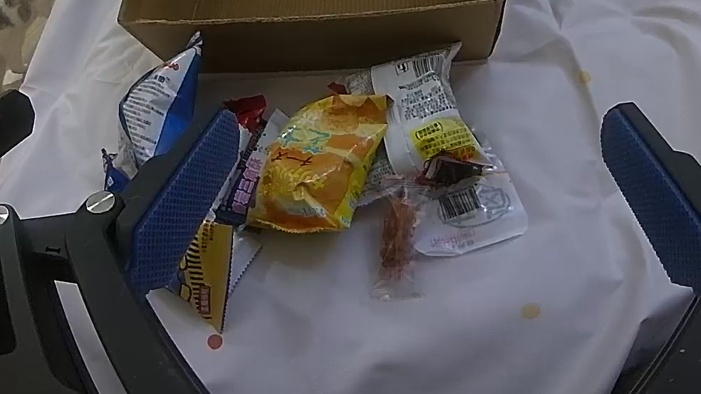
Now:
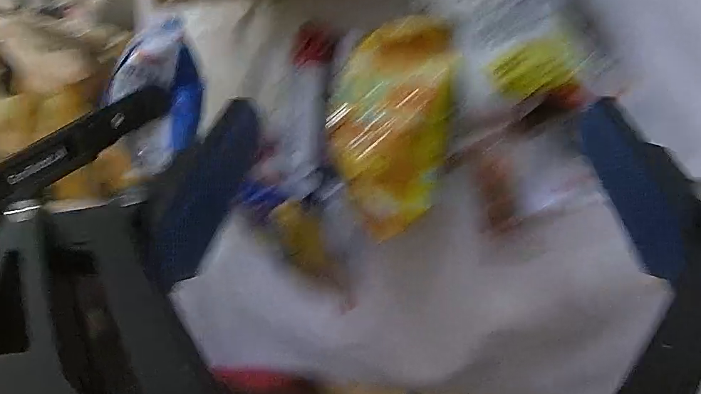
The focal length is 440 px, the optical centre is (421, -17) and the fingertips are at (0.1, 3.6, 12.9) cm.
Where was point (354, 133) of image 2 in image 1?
[294, 161]
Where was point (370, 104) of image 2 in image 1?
[312, 144]
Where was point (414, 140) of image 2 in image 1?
[350, 169]
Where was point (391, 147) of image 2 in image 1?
[330, 171]
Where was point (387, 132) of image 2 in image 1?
[326, 162]
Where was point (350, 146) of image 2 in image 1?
[291, 168]
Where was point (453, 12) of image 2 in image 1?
[392, 93]
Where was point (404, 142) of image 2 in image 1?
[342, 169]
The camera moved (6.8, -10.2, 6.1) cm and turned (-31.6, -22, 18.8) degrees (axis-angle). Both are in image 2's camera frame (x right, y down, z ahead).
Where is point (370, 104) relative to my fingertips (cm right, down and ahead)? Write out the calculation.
In image 1: (312, 144)
Lens distortion: small
Corrected for the turn = (312, 144) rotated by (31.6, 22, -18.8) degrees = (501, -108)
Shift in y = -108 - 104 = -212 px
Pixels from centre = -108 - (-17) = -91 px
Depth = (focal length * move down - pixels from centre * move ahead) / shift = (440 * (-10.2) - (-91) * 6.1) / (-212) = (-4488 - (-555.1)) / (-212) = -3932.9 / (-212) = 18.6 cm
Right of the camera ~ -2.2 cm
Down from the camera ~ 5.3 cm
From the fingertips = (right, down, depth) - fingertips = (-2.2, 5.3, 18.6) - (0.1, 3.6, 12.9) = (-2.3, 1.7, 5.7) cm
If I closed now, would that point be between the fingertips? no
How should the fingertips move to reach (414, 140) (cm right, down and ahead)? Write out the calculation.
In image 1: (350, 169)
Lens distortion: large, but it mostly cancels out here
Corrected for the turn = (350, 169) rotated by (31.6, 22, -18.8) degrees = (544, -97)
Shift in y = -97 - 140 = -237 px
Pixels from centre = -97 - (-17) = -80 px
Depth = (focal length * move down - pixels from centre * move ahead) / shift = (440 * (-10.2) - (-80) * 6.1) / (-237) = (-4488 - (-488)) / (-237) = -4000 / (-237) = 16.9 cm
Right of the camera ~ -0.3 cm
Down from the camera ~ 6.3 cm
From the fingertips = (right, down, depth) - fingertips = (-0.3, 6.3, 16.9) - (0.1, 3.6, 12.9) = (-0.4, 2.7, 4.0) cm
If I closed now, would that point be between the fingertips? no
